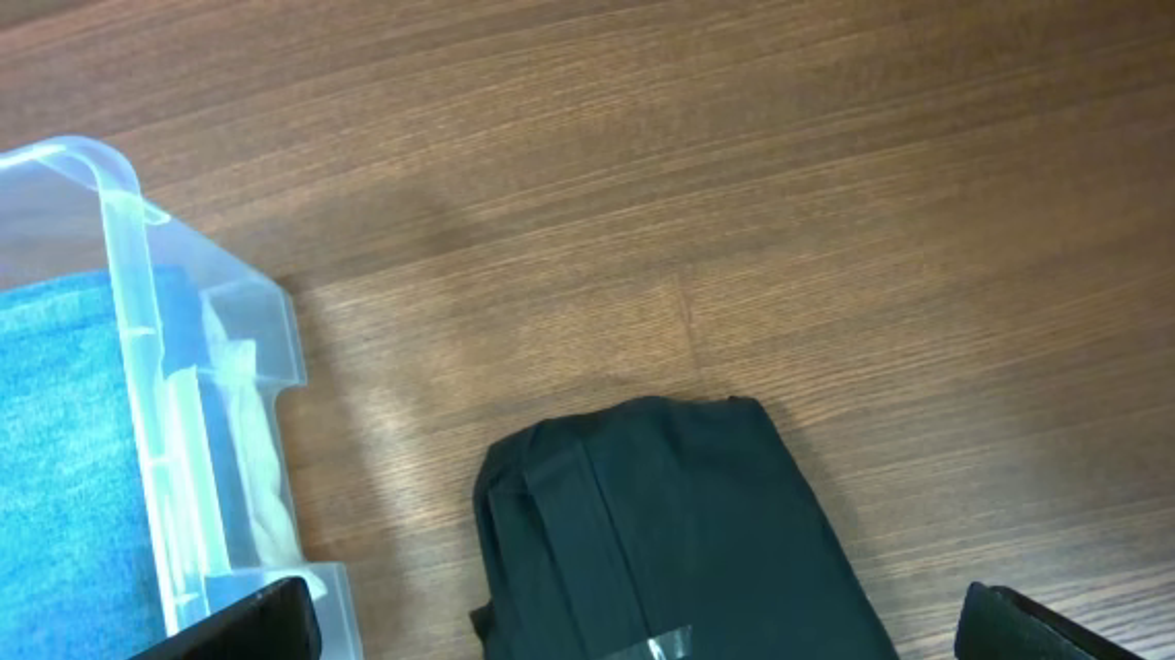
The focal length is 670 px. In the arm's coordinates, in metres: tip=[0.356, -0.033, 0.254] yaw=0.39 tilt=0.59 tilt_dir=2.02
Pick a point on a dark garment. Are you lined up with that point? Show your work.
Dark garment: at (652, 524)
Going straight down, the gripper lands at: (671, 518)
Gap right in the picture ≈ -0.010 m
Gap up in the picture ≈ -0.003 m
Picture right, in the arm's axes = (cos(yaw), sin(yaw)) = (cos(0.39), sin(0.39)) = (0.925, 0.380)
Picture up, in the arm's axes = (-sin(yaw), cos(yaw)) = (-0.380, 0.925)
Move = gap right · picture right + gap up · picture up = -0.010 · (0.925, 0.380) + (-0.003) · (-0.380, 0.925) = (-0.008, -0.007) m
Target = tip + move = (0.356, -0.033) + (-0.008, -0.007) = (0.348, -0.040) m
Length of the move = √((-0.008)² + (-0.007)²) = 0.011 m
Lined up (within 0.02 m)? 0.011 < 0.02, so yes
